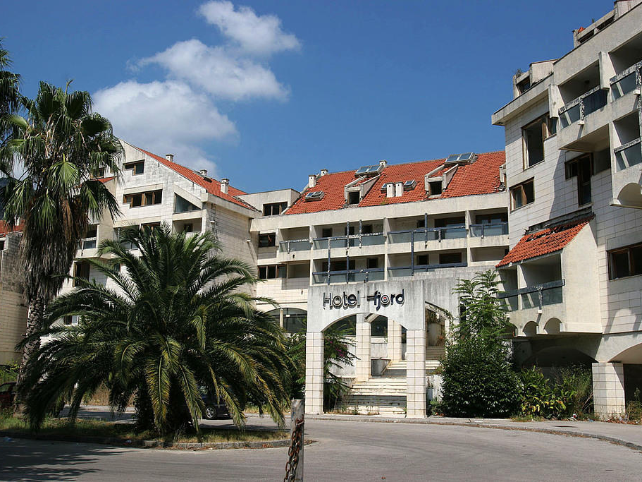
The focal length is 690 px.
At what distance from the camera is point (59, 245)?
2557 centimetres

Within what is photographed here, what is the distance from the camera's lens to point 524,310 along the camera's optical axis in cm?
2771

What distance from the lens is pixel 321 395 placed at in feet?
102

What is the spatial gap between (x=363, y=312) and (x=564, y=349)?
9.23 meters

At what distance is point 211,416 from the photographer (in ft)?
92.9

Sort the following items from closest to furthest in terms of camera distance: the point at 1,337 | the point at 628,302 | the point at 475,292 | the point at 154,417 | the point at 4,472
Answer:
the point at 4,472 < the point at 154,417 < the point at 628,302 < the point at 475,292 < the point at 1,337

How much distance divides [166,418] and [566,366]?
727 inches

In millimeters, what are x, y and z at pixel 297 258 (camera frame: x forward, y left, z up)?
(48015, 1629, -1233)

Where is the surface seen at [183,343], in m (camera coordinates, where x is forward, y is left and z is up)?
(18.88, 3.79, -2.82)

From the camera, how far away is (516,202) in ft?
107

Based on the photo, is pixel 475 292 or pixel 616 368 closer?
pixel 616 368

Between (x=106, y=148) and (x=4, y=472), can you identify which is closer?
(x=4, y=472)

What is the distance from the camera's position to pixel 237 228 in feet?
161

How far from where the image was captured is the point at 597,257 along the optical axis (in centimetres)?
2609

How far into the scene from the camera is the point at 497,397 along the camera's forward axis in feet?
88.6

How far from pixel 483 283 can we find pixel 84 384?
1788 centimetres

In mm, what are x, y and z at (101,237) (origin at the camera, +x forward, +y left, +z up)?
(48538, 15558, 250)

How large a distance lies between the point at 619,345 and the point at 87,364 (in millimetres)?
18230

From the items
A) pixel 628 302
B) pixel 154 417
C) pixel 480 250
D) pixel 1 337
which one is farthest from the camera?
pixel 1 337

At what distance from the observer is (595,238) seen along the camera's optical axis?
2628 cm

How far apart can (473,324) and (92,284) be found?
16030 mm

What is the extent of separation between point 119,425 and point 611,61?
20989 mm
